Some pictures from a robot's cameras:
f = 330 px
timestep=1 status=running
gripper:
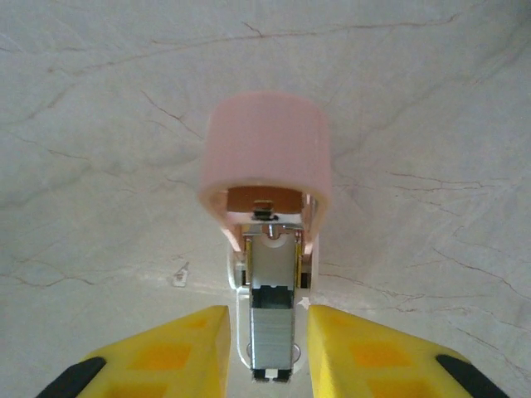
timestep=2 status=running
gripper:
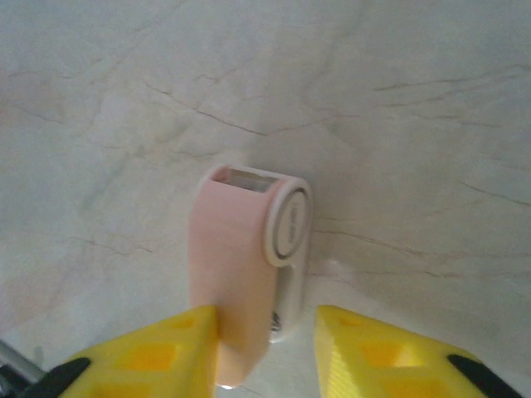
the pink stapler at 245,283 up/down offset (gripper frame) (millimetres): up: 16
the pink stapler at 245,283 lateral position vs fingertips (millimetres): left: 6
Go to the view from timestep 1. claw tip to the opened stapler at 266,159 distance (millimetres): 61
